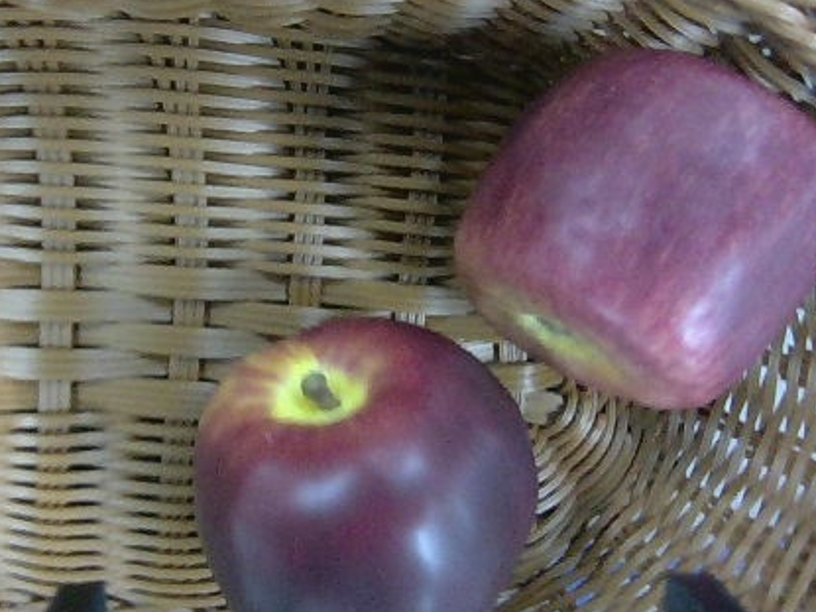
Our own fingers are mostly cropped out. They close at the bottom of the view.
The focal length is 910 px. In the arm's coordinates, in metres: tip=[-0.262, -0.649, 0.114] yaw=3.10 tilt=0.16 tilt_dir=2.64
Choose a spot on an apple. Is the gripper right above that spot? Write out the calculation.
Apple: pixel (368, 467)
Going straight down, the gripper lands at: (356, 543)
Offset right in the picture ≈ 0.003 m
Offset up in the picture ≈ 0.014 m
Picture right, in the arm's axes = (cos(yaw), sin(yaw)) = (cos(3.10), sin(3.10)) = (-0.999, 0.042)
Picture up, in the arm's axes = (-sin(yaw), cos(yaw)) = (-0.042, -0.999)
Move = offset right × picture right + offset up × picture up = 0.003 × (-0.999, 0.042) + 0.014 × (-0.042, -0.999) = (-0.004, -0.014) m
Target = tip + move = (-0.262, -0.649) + (-0.004, -0.014) = (-0.266, -0.663) m
Distance to move = √((-0.004)² + (-0.014)²) = 0.015 m
Lined up (within 0.02 m)? 0.015 < 0.02, so yes
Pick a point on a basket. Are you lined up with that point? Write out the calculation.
Basket: pixel (79, 97)
Going straight down, the gripper lands at: (356, 543)
Offset right in the picture ≈ -0.055 m
Offset up in the picture ≈ 0.090 m
Picture right, in the arm's axes = (cos(yaw), sin(yaw)) = (cos(3.10), sin(3.10)) = (-0.999, 0.042)
Picture up, in the arm's axes = (-sin(yaw), cos(yaw)) = (-0.042, -0.999)
Move = offset right × picture right + offset up × picture up = -0.055 × (-0.999, 0.042) + 0.090 × (-0.042, -0.999) = (0.051, -0.092) m
Target = tip + move = (-0.262, -0.649) + (0.051, -0.092) = (-0.211, -0.741) m
Distance to move = √(0.051² + (-0.092)²) = 0.105 m
Lined up (within 0.02 m)? 0.105 ≥ 0.02, so no
